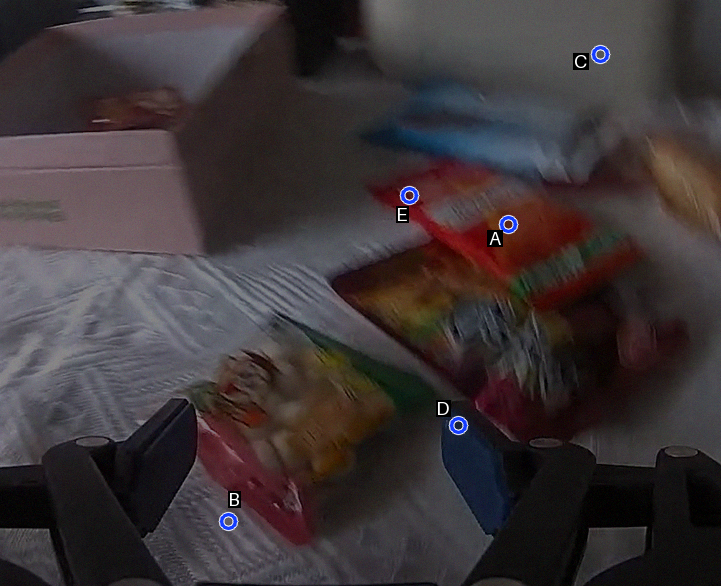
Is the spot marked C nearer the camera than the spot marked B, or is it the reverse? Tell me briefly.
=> The spot marked B.
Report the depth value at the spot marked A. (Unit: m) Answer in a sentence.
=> The camera is 0.276 m from the spot marked A.
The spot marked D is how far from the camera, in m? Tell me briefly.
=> 0.117 m, roughly.
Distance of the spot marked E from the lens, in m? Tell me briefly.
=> 0.317 m.
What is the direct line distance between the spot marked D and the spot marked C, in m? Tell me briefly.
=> Somewhere around 0.346 m.
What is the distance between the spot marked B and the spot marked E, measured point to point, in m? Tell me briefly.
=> Roughly 0.191 m.
